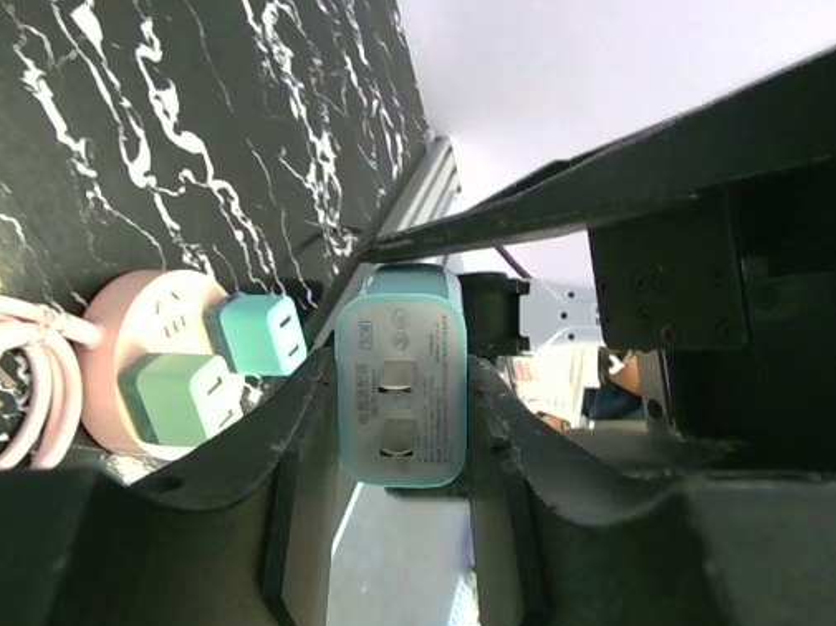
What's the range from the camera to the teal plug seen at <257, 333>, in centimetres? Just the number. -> 34.3
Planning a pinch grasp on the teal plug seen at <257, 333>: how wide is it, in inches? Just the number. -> 2.0
